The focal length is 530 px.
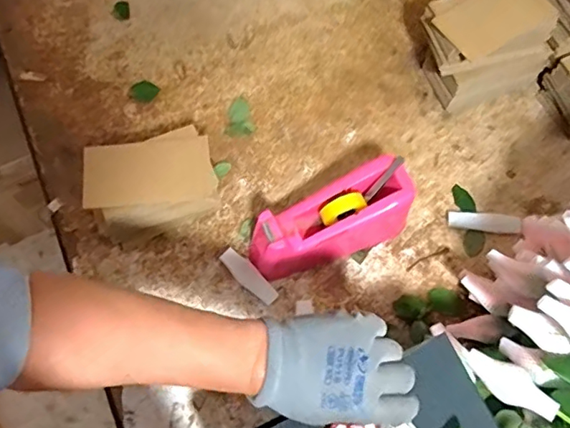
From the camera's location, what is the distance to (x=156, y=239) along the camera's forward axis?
0.685 metres

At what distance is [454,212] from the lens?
0.711m

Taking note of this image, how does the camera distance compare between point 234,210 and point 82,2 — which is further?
point 82,2

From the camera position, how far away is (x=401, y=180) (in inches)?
24.04

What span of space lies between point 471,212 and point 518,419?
0.263 meters

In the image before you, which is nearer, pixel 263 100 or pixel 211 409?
pixel 211 409

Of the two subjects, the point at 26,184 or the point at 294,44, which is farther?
the point at 26,184

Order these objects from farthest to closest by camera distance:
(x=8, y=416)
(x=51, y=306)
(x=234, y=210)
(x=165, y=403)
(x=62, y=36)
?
(x=8, y=416), (x=62, y=36), (x=234, y=210), (x=165, y=403), (x=51, y=306)

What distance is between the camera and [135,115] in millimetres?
743

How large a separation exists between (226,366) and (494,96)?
574 millimetres

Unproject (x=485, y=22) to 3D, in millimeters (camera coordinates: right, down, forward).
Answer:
(248, -237, 664)

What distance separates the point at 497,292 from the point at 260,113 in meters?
0.392

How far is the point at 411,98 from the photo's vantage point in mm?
773

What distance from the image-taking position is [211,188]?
635mm

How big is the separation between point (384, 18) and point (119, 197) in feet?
1.591

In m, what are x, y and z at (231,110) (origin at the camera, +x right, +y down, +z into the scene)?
(-0.076, -0.146, 0.755)

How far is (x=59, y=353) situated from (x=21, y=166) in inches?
37.16

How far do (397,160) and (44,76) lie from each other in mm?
502

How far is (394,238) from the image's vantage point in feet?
2.290

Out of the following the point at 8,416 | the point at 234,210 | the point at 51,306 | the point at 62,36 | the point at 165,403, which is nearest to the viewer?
the point at 51,306

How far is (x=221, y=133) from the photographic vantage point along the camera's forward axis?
74.0 cm

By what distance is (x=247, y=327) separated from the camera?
428 mm

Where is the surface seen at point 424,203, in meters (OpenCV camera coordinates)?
(0.188, -0.014, 0.718)
